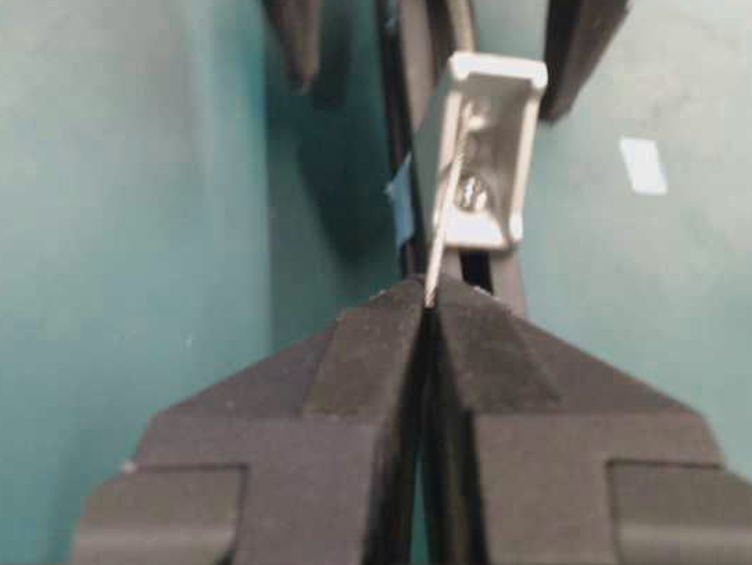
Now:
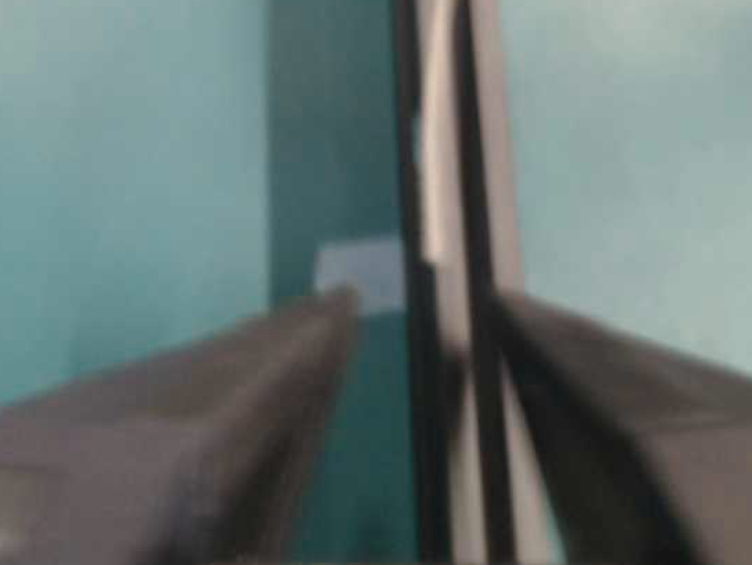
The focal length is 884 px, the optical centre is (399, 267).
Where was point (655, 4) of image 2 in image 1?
[710, 296]
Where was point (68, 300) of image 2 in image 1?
out of view
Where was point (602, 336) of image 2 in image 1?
on the gripper
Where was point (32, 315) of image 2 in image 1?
out of view
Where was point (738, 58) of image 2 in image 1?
out of view
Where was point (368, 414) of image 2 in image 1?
out of view
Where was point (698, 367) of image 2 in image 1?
on the gripper
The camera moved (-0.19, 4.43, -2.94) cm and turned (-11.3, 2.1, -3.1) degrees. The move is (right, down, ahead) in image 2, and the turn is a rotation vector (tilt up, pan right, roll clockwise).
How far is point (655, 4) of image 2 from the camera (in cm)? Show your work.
In image 1: (710, 296)
Lens distortion: small
Corrected for the turn = (710, 296) rotated by (11.3, -2.1, 3.1) degrees = (680, 137)
Shift in y = 137 - 4 = 133 px
Pixels from centre = 137 - 267 = -130 px
Depth = (focal length · move down - pixels from centre · move ahead) / shift = (884 · 4.43 - (-130) · (-2.94)) / 133 = (3916.12 - 382.2) / 133 = 3533.92 / 133 = 26.6 cm
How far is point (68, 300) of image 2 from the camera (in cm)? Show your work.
In image 1: out of view, so can't triangulate
Depth ≈ 18.9 cm
